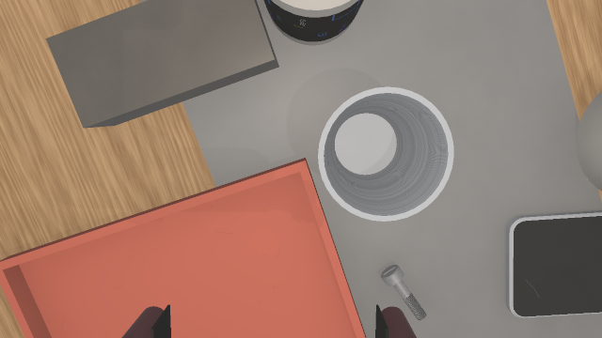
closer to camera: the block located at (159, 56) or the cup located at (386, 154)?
the block
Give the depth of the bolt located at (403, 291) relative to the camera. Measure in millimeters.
286 mm
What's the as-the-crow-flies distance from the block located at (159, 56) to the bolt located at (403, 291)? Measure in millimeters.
225 mm
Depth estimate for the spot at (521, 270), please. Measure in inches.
11.2 in
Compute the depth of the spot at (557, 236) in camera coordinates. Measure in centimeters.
28.2 cm
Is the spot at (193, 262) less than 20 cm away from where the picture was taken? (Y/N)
N
